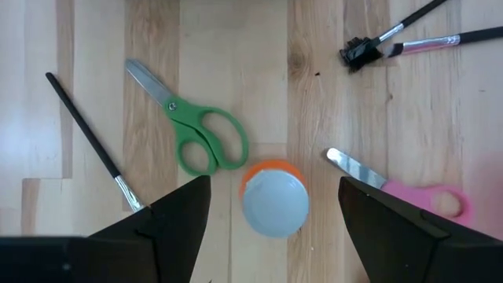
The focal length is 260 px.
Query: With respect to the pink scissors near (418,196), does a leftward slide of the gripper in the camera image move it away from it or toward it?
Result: Away from it.
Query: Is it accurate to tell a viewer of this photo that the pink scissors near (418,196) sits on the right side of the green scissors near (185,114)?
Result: Yes.
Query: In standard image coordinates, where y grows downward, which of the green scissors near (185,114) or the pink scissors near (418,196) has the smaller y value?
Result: The green scissors.
